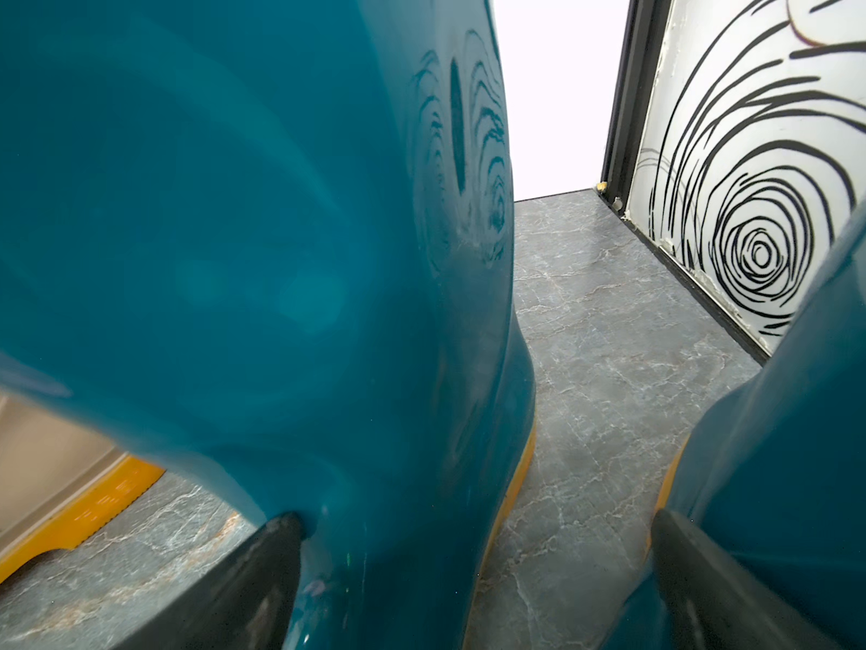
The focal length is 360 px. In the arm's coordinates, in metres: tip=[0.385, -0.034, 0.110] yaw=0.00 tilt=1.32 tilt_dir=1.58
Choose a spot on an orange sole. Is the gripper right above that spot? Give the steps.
Orange sole: at (103, 499)
Going straight down, the gripper lands at: (500, 634)
Error right in the picture ~ -0.217 m
Error up in the picture ~ 0.053 m
Picture right, in the arm's axes = (cos(yaw), sin(yaw)) = (cos(0.00), sin(0.00)) = (1.000, 0.000)
Picture up, in the arm's axes = (-sin(yaw), cos(yaw)) = (0.000, 1.000)
Move = error right * picture right + error up * picture up = -0.217 * (1.000, 0.000) + 0.053 * (0.000, 1.000) = (-0.217, 0.053) m
Target = tip + move = (0.385, -0.034) + (-0.217, 0.053) = (0.168, 0.019) m
Distance to move = sqrt((-0.217)**2 + 0.053**2) = 0.223 m
Lined up (within 0.02 m)? 0.223 >= 0.02, so no
